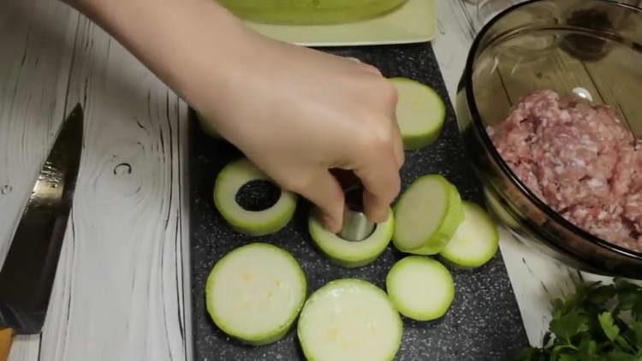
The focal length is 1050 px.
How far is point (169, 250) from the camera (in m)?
0.68
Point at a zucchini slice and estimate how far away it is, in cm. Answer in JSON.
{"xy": [256, 292], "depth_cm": 64.2}
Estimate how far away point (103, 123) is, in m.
0.73
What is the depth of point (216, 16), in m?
0.55
